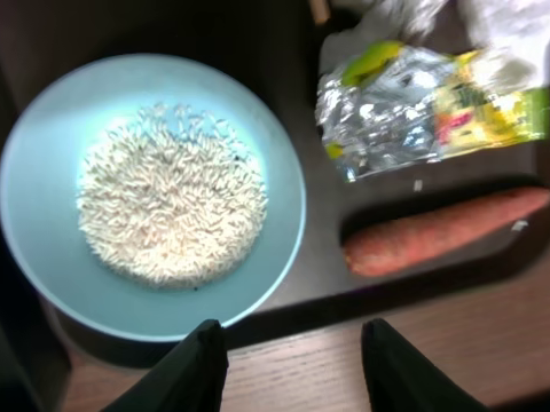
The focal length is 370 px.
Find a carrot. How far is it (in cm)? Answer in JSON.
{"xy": [442, 229], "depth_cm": 20.0}
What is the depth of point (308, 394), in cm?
24.4
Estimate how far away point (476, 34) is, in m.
0.182
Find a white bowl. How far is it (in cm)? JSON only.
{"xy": [150, 196], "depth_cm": 18.4}
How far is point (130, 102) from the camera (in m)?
0.169
